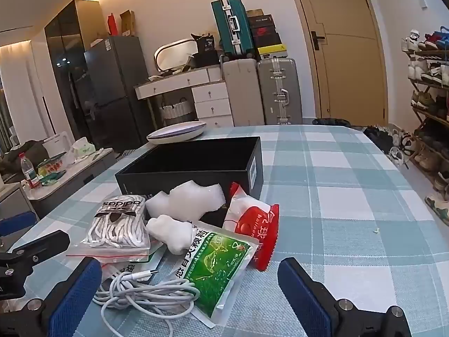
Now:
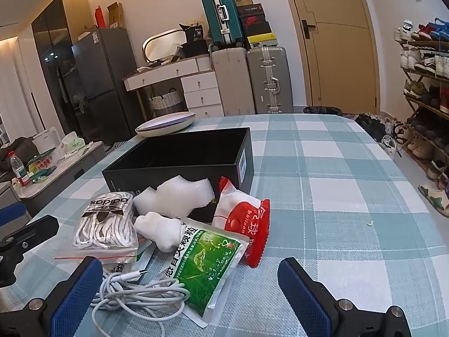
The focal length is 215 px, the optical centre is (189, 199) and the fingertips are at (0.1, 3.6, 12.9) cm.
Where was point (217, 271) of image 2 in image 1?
[227, 273]
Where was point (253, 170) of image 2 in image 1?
[262, 179]
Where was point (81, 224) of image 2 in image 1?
[94, 224]
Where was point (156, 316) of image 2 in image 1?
[165, 315]
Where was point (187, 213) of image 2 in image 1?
[199, 216]
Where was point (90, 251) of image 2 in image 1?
[102, 249]
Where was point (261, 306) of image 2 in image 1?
[269, 309]
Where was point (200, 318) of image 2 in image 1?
[208, 318]
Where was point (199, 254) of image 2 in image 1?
[210, 256]
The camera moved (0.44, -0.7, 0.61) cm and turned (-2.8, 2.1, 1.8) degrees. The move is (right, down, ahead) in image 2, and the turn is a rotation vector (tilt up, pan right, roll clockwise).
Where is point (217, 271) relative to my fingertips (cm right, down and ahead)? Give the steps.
In image 1: (227, 273)
Lens distortion: small
Corrected for the turn = (227, 273) rotated by (2.8, -2.1, -1.8) degrees = (220, 260)
Parallax in y = 260 - 271 = -11 px
Pixels from centre = 260 - 199 = 61 px
Depth = (focal length * move down - pixels from centre * move ahead) / parallax = (215 * (-0.7) - 61 * 0.61) / (-11) = (-150.5 - 37.21) / (-11) = -187.71 / (-11) = 17.1 cm
Right of the camera: about 2.3 cm
Down from the camera: about 6.0 cm
Offset = (right, down, depth) - fingertips = (2.3, 6.0, 17.1) - (0.1, 3.6, 12.9) = (2.2, 2.4, 4.2) cm
Between the fingers? no
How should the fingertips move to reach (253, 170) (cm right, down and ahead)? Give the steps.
In image 1: (262, 179)
Lens distortion: small
Corrected for the turn = (262, 179) rotated by (2.8, -2.1, -1.8) degrees = (253, 166)
Parallax in y = 166 - 170 = -4 px, too small to triangulate
Estimated depth: about 33.3 cm
Right of the camera: about 10.2 cm
Down from the camera: about -4.7 cm
Offset = (right, down, depth) - fingertips = (10.2, -4.7, 33.3) - (0.1, 3.6, 12.9) = (10.1, -8.3, 20.4) cm
Between the fingers? no
